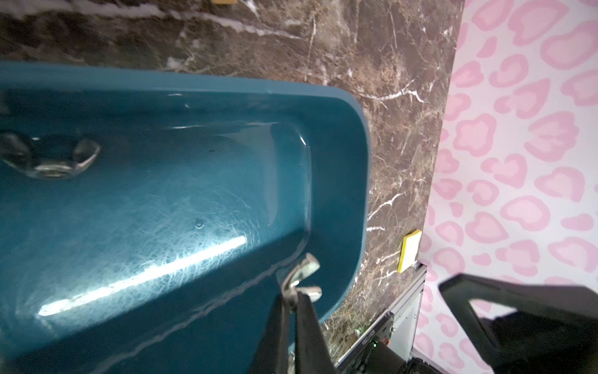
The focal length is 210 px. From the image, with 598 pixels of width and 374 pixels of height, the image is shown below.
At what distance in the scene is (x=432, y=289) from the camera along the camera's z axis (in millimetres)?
621

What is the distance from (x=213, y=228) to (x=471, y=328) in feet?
0.57

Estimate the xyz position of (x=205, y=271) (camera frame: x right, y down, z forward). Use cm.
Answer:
(-6.8, 6.3, 16.5)

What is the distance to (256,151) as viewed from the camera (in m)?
0.17

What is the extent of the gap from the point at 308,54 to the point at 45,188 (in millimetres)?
199

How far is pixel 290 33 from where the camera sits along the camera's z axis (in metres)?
0.18

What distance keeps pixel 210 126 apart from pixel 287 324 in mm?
124

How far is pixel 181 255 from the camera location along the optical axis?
0.15 meters

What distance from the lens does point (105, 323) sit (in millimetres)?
128

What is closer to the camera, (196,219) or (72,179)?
(72,179)

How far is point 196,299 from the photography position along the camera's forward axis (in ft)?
0.54

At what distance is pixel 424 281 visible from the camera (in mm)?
623

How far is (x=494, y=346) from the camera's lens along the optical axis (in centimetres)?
12.2

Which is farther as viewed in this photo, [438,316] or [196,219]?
[438,316]

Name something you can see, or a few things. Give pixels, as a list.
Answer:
- wing nut (300, 273)

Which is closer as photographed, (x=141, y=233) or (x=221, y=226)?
(x=141, y=233)

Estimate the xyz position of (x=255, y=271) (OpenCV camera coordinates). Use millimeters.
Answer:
(-34, 75, 196)
